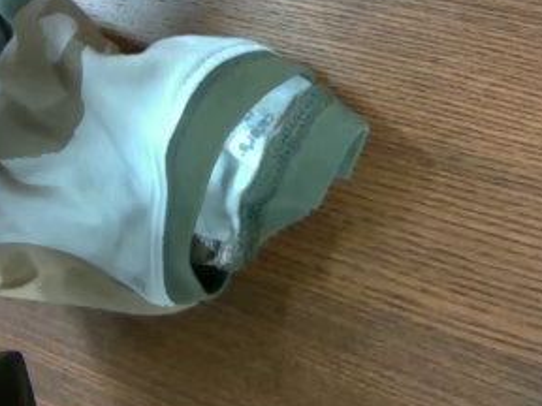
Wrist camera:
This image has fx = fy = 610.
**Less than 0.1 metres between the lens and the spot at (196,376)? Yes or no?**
no

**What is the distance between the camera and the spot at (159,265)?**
around 0.195 metres

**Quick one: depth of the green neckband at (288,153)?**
around 0.185 metres

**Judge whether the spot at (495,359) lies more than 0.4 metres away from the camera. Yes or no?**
no

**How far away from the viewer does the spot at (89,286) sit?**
around 0.215 metres

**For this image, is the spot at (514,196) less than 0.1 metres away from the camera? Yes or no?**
no

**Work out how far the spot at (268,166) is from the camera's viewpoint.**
around 0.183 metres

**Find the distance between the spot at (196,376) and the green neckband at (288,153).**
around 0.100 metres

